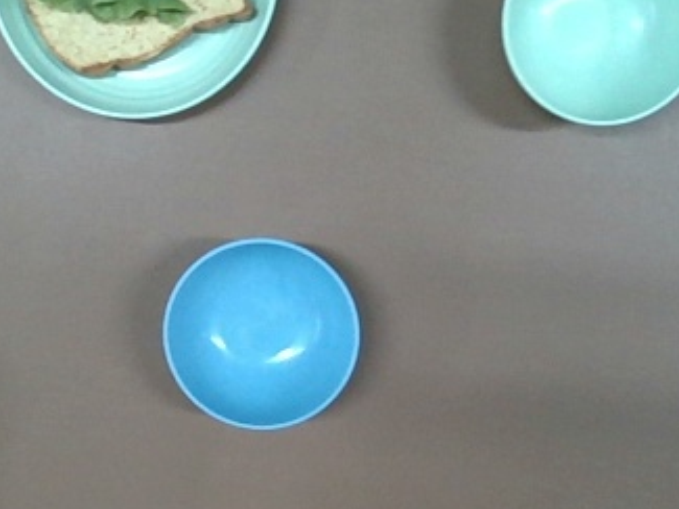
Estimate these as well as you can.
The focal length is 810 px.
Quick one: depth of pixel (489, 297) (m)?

About 0.617 metres.

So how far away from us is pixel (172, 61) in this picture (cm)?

Looks like 57.7 centimetres.

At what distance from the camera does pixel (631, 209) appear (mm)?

Around 617 millimetres.

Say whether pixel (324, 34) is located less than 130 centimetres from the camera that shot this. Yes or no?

yes

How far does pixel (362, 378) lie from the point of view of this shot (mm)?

Around 617 millimetres.

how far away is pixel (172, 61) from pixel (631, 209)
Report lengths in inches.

~13.8 inches

